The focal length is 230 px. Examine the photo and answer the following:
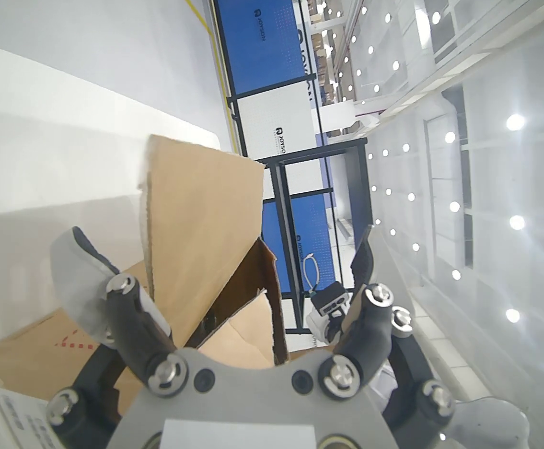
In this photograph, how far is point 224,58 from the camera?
280.9 centimetres

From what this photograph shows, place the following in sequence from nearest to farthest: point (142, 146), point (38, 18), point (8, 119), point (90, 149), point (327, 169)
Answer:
point (8, 119) → point (90, 149) → point (142, 146) → point (38, 18) → point (327, 169)

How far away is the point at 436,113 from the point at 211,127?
4907 mm

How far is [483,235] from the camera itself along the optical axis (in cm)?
440.5

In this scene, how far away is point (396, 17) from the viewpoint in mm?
4323

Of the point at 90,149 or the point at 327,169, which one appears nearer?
the point at 90,149

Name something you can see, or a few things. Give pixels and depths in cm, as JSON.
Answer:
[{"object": "white sticker", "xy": [236, 442], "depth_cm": 4.7}, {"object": "white label", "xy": [23, 413], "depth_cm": 14.2}]

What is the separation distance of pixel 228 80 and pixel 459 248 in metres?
5.533

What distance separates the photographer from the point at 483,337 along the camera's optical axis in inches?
183.59

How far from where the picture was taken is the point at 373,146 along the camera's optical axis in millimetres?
6213

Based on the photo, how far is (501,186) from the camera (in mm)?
3929

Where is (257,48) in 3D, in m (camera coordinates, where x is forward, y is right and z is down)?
(2.724, -0.171, -2.185)

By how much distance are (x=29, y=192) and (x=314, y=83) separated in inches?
122.72

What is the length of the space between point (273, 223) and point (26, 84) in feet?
9.554

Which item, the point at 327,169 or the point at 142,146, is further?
the point at 327,169

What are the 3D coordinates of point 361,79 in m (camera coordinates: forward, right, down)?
(5.398, 2.133, -3.437)

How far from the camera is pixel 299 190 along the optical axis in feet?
10.078

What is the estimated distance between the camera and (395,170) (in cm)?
609.8
